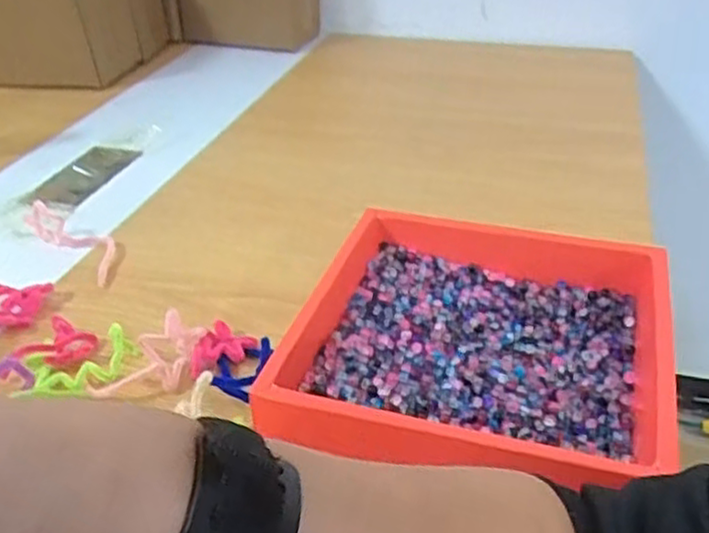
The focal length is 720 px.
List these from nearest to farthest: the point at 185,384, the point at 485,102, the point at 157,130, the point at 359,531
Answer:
the point at 359,531, the point at 185,384, the point at 157,130, the point at 485,102

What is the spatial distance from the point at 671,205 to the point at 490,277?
829 millimetres

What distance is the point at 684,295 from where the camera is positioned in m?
1.45

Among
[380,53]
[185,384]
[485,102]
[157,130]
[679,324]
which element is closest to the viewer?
[185,384]

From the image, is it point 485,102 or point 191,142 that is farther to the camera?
point 485,102

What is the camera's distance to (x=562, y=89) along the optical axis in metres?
1.03

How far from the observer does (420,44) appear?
116.8 centimetres

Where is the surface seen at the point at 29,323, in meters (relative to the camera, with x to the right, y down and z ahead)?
(-0.256, 0.045, 0.568)

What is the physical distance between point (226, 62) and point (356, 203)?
46.0 centimetres

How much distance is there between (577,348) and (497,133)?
0.43 m

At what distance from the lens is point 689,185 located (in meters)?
1.21

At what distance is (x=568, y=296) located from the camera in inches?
21.99

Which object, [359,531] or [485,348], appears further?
[485,348]

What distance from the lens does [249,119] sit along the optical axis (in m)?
0.90

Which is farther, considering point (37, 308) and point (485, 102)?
point (485, 102)

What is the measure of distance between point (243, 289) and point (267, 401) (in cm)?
20.3

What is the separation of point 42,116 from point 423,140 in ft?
1.64

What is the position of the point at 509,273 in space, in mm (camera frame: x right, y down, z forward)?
(124, 6, 577)

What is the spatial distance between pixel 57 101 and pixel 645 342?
80.9 cm

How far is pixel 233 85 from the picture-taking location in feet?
3.31

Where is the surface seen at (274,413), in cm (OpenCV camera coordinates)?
(-4.6, 8.5, 41.7)

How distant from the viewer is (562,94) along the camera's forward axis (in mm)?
1008

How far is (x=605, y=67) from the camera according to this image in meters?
1.10
